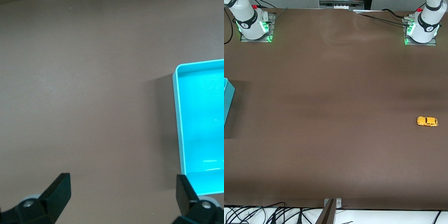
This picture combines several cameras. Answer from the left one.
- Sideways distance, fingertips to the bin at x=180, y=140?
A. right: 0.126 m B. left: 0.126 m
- A
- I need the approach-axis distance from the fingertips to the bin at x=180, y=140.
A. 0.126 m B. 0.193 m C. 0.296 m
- C
